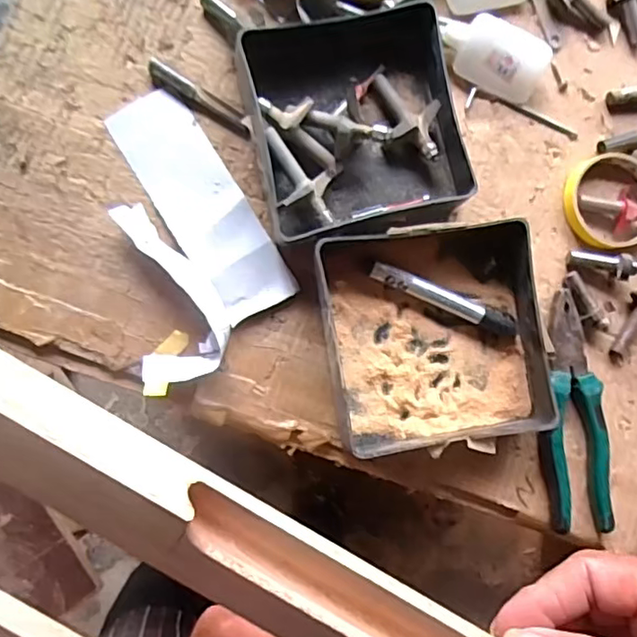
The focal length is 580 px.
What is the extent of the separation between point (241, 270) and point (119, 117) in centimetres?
15.7

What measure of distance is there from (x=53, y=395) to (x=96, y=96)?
32.7 centimetres

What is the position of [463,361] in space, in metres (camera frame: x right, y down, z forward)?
(0.120, 0.035, 0.486)

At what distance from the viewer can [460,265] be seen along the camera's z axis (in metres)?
0.49

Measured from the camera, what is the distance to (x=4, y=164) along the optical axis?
0.46 metres

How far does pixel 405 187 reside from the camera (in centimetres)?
48.8

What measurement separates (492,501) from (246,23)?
1.436 ft

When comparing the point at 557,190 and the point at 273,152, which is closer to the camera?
the point at 273,152

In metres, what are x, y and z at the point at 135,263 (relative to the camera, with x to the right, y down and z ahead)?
(-0.144, -0.044, 0.462)

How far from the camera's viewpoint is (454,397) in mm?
483

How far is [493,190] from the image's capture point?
1.643 ft

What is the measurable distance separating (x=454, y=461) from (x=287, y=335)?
175 millimetres

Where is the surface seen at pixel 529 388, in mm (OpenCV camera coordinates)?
(177, 58, 488)

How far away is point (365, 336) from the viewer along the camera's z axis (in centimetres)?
47.8

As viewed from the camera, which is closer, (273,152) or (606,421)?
(273,152)

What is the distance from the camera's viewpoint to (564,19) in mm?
509

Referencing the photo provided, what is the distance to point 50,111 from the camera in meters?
0.46

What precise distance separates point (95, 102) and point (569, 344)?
43.4 cm

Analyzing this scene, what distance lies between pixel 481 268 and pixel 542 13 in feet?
0.76

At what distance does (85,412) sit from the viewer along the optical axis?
0.748ft
